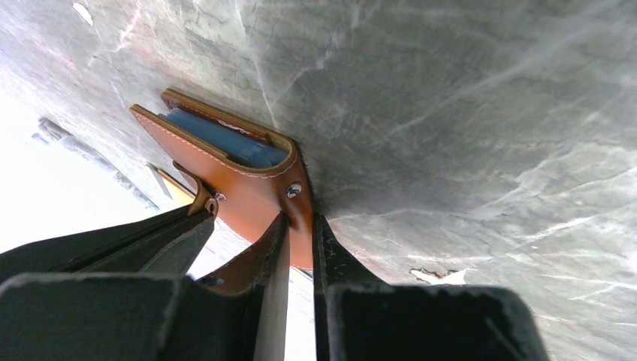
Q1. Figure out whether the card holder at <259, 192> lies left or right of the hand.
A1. left

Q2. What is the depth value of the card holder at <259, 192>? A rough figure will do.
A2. 5 in

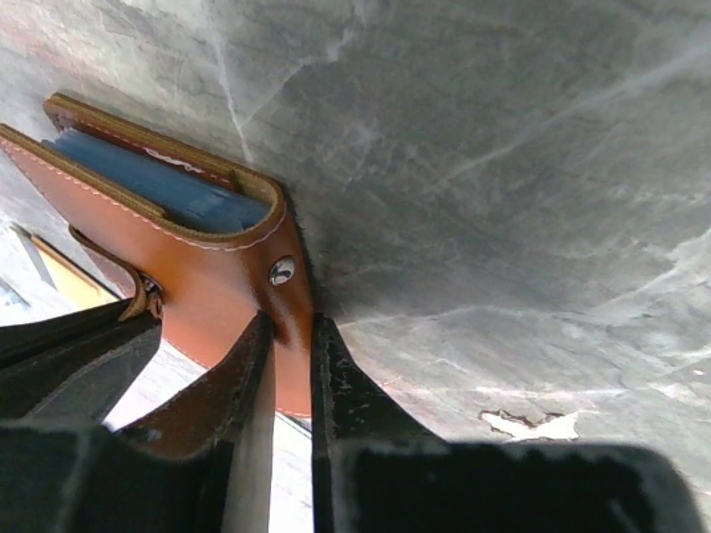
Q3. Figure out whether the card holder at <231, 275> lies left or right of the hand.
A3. left

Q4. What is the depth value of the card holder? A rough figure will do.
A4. 5 in

